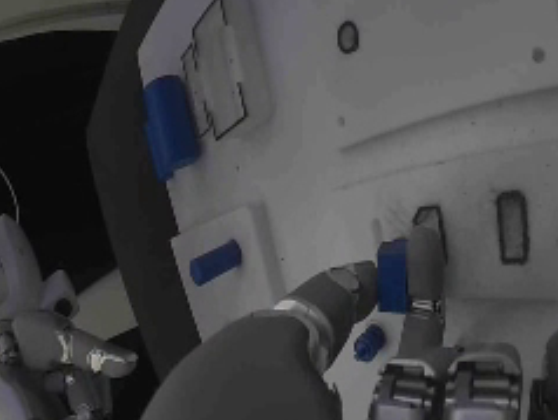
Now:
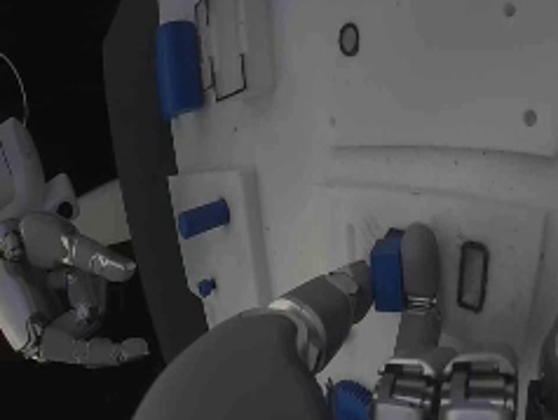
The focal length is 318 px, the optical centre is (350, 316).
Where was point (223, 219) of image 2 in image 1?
[235, 260]
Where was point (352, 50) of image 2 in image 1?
[352, 47]
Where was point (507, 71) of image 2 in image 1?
[507, 20]
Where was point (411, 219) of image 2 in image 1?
[435, 195]
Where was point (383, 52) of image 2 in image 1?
[384, 38]
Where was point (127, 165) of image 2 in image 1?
[125, 246]
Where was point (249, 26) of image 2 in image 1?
[242, 56]
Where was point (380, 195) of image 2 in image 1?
[403, 178]
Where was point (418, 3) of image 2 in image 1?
out of view
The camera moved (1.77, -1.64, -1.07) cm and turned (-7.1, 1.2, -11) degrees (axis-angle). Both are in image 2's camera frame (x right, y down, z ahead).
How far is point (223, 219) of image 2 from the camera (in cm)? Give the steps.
In image 1: (235, 260)
Lens distortion: too large to triangulate
Estimated depth ≈ 21.8 cm
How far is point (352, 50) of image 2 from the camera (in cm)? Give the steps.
In image 1: (352, 47)
Lens distortion: too large to triangulate
Estimated depth ≈ 12.3 cm
